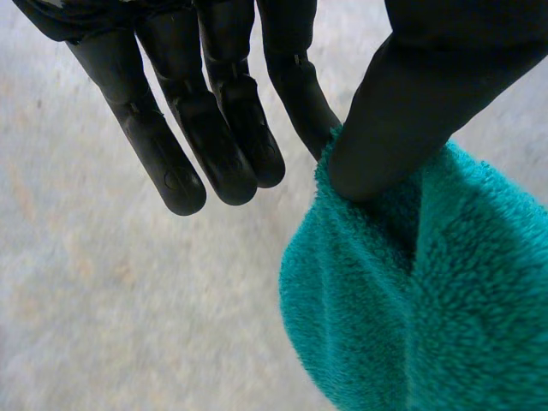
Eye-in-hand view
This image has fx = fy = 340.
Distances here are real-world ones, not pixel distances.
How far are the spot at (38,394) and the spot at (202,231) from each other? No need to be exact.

about 14 inches

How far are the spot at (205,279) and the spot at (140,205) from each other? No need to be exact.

about 7 inches

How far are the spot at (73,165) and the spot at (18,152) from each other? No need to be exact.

about 4 inches

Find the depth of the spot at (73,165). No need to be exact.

about 23 inches

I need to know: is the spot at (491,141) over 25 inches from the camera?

yes

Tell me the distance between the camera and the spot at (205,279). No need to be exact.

about 23 inches

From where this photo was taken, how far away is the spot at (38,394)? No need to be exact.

about 20 inches

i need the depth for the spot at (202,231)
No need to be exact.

about 24 inches

